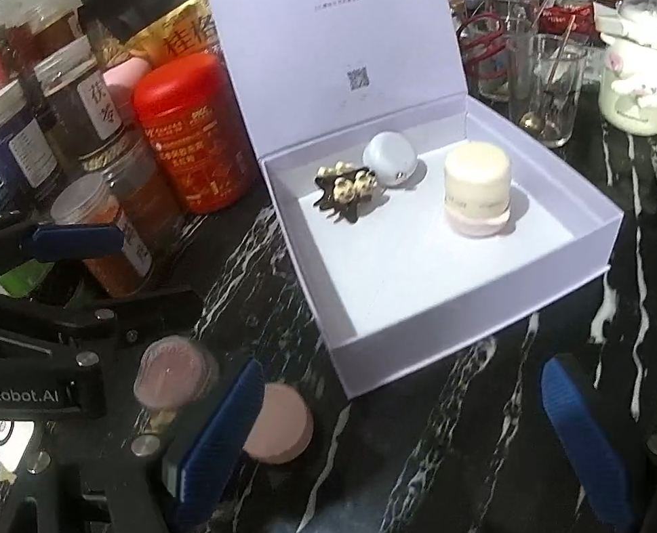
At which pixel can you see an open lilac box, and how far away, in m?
[603,238], 0.245 m

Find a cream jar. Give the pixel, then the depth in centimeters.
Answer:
(478,190), 29.0 centimeters

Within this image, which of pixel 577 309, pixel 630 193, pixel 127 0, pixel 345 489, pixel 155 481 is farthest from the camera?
pixel 127 0

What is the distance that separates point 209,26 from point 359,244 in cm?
28.2

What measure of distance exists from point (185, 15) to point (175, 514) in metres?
0.452

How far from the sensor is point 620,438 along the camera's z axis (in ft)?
0.220

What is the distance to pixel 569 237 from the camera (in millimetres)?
304

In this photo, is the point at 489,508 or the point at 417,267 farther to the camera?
the point at 417,267

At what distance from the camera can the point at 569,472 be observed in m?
0.193

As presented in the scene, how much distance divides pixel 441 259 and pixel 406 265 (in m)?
0.028

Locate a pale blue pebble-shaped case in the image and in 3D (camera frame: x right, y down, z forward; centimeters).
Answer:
(391, 160), at (5.6, -9.7, 36.8)

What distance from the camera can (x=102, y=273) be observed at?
340mm

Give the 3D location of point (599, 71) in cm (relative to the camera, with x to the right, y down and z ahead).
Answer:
(37.8, -28.1, 45.4)

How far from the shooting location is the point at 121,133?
35.2 cm

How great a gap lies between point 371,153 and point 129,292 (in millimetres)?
262

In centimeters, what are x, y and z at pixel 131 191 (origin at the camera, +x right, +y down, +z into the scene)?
(-19.4, -6.9, 36.9)

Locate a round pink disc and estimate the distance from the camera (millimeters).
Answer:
[281,424], 242 millimeters

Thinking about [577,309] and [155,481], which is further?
[577,309]

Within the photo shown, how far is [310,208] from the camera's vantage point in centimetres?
40.5

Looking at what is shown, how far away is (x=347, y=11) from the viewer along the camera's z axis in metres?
0.333

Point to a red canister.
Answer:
(196, 136)

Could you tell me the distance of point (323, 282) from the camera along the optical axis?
1.110 ft

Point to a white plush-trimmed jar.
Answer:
(641, 75)
